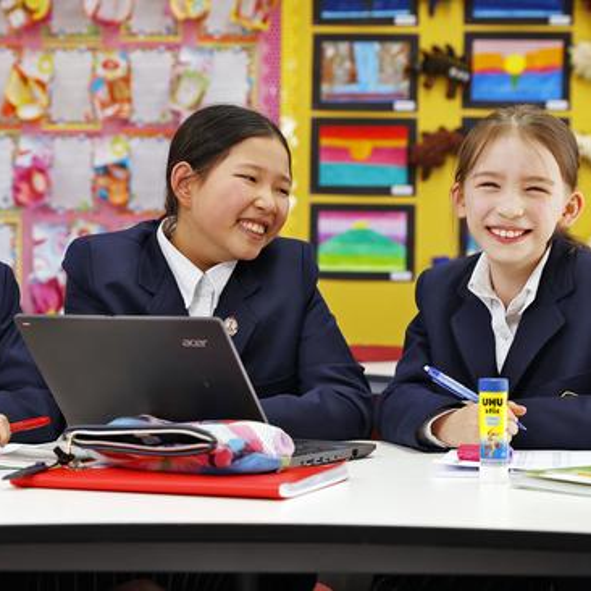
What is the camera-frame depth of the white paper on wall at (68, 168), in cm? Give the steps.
Opposite edges: (71, 137), (70, 209)
True span across the line of sight ≈ 26.7 cm
Span in pixels = √((71 - 70)² + (209 - 137)²) = 72 px
Focal length ≈ 1370 px
Depth = focal length × true span / span in pixels = 1370 × 26.7 / 72 = 508.0 cm
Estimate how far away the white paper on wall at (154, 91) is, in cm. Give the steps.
Opposite edges: (150, 49), (153, 124)
True span across the line of sight ≈ 27.2 cm
Span in pixels = √((153 - 150)² + (124 - 49)²) = 75 px
Depth = focal length × true span / span in pixels = 1370 × 27.2 / 75 = 496.9 cm
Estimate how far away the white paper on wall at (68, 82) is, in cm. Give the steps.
Opposite edges: (72, 49), (70, 122)
True span across the line of sight ≈ 26.6 cm
Span in pixels = √((72 - 70)² + (122 - 49)²) = 73 px
Depth = focal length × true span / span in pixels = 1370 × 26.6 / 73 = 499.2 cm
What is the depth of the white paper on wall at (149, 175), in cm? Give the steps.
Opposite edges: (149, 137), (149, 211)
True span across the line of sight ≈ 27.3 cm
Span in pixels = 211 - 137 = 74 px
Depth = focal length × true span / span in pixels = 1370 × 27.3 / 74 = 505.4 cm
